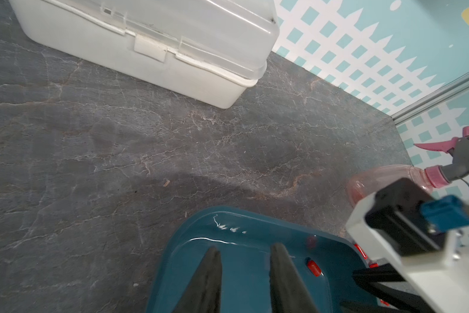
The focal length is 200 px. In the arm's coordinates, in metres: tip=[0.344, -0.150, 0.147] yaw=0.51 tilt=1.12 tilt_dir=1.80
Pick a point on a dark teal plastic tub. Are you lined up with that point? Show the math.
Dark teal plastic tub: pixel (240, 232)
Going straight down, the gripper lands at: (175, 270)
Gap right in the image ≈ 0.062 m
Gap up in the image ≈ 0.034 m
Image right, in the arm's axes = (cos(yaw), sin(yaw)) = (cos(0.51), sin(0.51)) = (0.873, 0.488)
Image up, in the arm's axes = (-sin(yaw), cos(yaw)) = (-0.488, 0.873)
Move = gap right × image right + gap up × image up = 0.062 × (0.873, 0.488) + 0.034 × (-0.488, 0.873) = (0.038, 0.060) m
New position = tip + move = (0.344, -0.150) + (0.038, 0.060) = (0.382, -0.090) m
Length of the move = √(0.038² + 0.060²) = 0.071 m
Lined up (within 0.02 m)? 0.071 ≥ 0.02, so no
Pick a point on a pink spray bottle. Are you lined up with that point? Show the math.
Pink spray bottle: pixel (464, 148)
Going straight down, the gripper lands at: (175, 270)
Gap right in the image ≈ 0.335 m
Gap up in the image ≈ 0.138 m
Image right, in the arm's axes = (cos(yaw), sin(yaw)) = (cos(0.51), sin(0.51)) = (0.873, 0.488)
Image up, in the arm's axes = (-sin(yaw), cos(yaw)) = (-0.488, 0.873)
Move = gap right × image right + gap up × image up = 0.335 × (0.873, 0.488) + 0.138 × (-0.488, 0.873) = (0.225, 0.284) m
New position = tip + move = (0.344, -0.150) + (0.225, 0.284) = (0.569, 0.134) m
Length of the move = √(0.225² + 0.284²) = 0.362 m
Lined up (within 0.02 m)? 0.362 ≥ 0.02, so no
